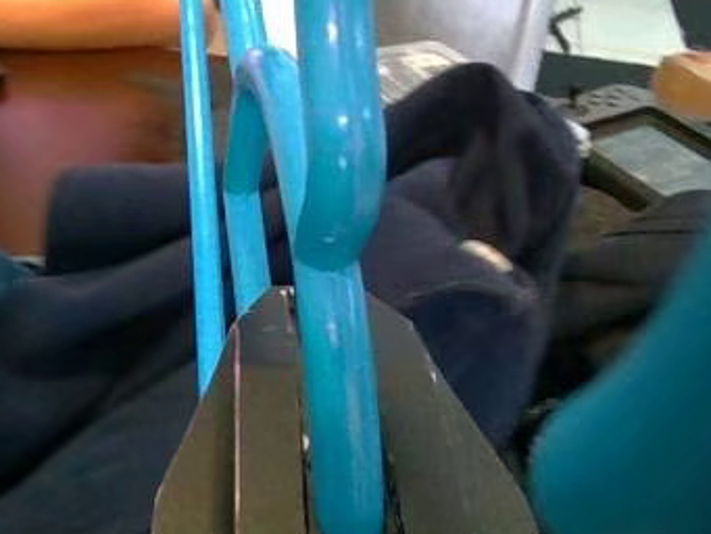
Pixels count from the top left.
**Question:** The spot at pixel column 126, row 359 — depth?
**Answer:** 0.224 metres.

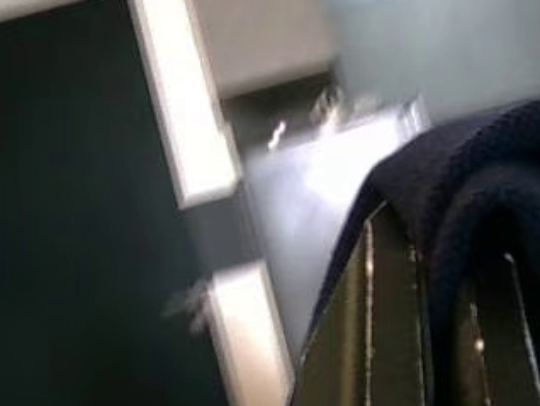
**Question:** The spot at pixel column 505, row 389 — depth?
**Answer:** 0.067 metres.

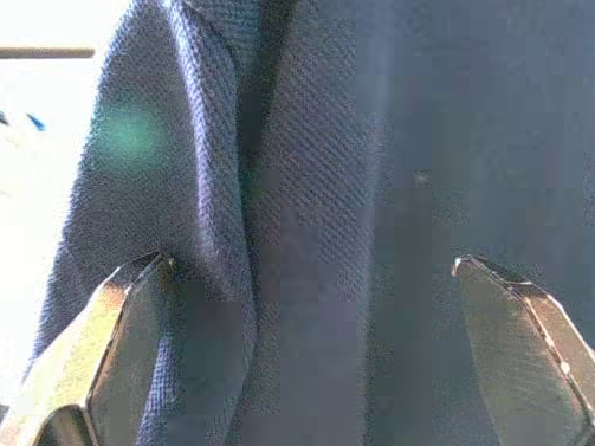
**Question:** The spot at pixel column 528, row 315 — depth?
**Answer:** 0.082 metres.

